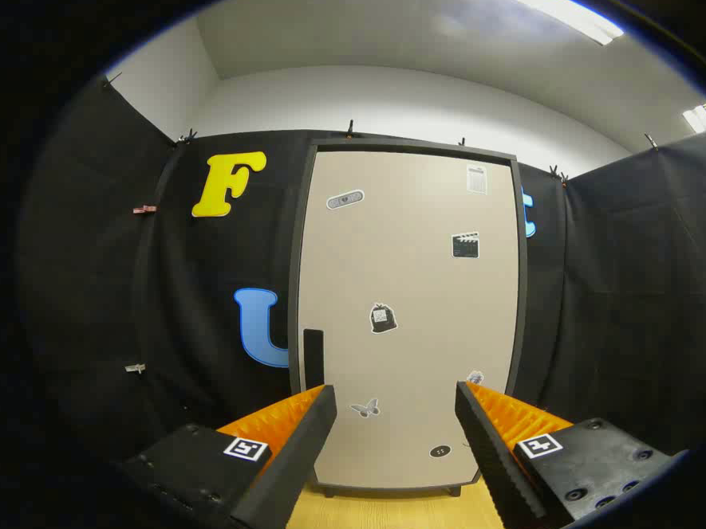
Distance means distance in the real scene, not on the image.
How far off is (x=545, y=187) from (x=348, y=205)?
4.010 ft

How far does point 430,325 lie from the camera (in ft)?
1.17

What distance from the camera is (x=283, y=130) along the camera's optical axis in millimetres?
960

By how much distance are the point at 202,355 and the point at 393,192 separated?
2.888 ft

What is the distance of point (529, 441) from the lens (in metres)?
0.05

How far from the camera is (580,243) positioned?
0.91m

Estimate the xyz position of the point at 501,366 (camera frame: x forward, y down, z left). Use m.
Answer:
(0.336, 0.186, -0.229)

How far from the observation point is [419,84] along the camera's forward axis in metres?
1.07

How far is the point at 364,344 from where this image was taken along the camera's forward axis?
1.196ft

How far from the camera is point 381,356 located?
360mm

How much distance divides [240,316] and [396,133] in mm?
1050

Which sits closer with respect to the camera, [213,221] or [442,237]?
[442,237]

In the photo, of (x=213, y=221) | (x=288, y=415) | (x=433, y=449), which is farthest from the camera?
(x=213, y=221)

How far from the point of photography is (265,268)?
2.801ft

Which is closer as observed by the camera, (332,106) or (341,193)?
(341,193)

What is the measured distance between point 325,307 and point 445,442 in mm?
342

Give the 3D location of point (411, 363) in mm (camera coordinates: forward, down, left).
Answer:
(354, 168, -82)

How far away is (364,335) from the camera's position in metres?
0.37

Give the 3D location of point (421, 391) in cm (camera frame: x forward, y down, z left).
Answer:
(34.6, 22.4, -9.8)

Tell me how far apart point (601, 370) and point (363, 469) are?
1.08 metres

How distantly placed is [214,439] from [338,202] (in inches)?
15.18

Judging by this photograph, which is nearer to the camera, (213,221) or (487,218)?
(487,218)

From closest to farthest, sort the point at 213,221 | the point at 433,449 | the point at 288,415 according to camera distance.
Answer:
the point at 288,415
the point at 433,449
the point at 213,221
